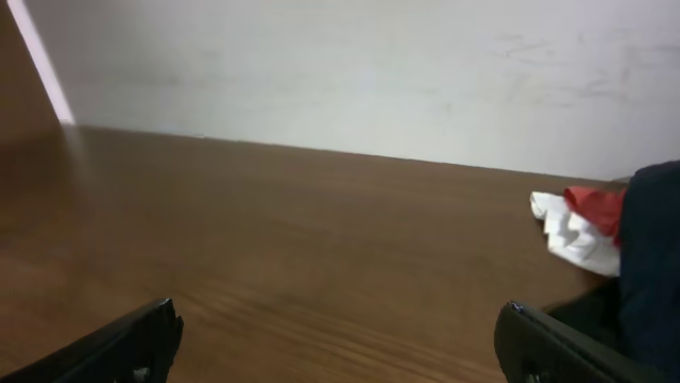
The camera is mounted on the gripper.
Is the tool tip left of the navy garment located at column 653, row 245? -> yes
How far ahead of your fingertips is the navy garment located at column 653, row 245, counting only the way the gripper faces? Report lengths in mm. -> 190 mm
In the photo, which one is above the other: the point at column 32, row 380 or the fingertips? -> the fingertips
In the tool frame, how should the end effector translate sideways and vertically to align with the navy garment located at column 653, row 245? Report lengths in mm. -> right 284 mm / down 101 mm
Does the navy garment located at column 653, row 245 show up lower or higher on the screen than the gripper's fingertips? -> higher
